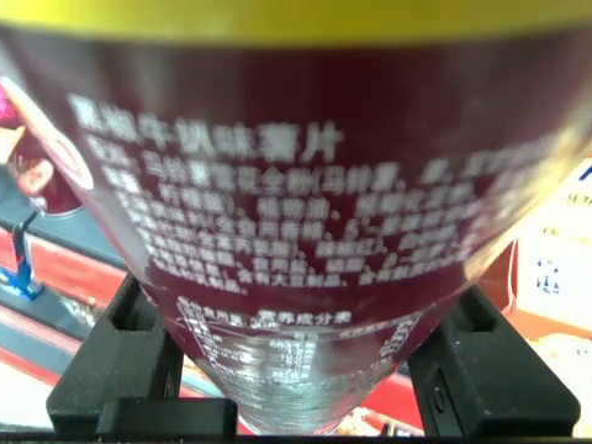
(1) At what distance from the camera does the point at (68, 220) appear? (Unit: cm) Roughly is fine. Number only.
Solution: 36
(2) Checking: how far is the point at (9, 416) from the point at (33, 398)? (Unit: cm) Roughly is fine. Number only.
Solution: 8
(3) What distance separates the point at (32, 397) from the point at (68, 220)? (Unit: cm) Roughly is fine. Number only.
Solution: 100
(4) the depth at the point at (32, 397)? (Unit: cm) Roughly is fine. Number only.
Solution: 106
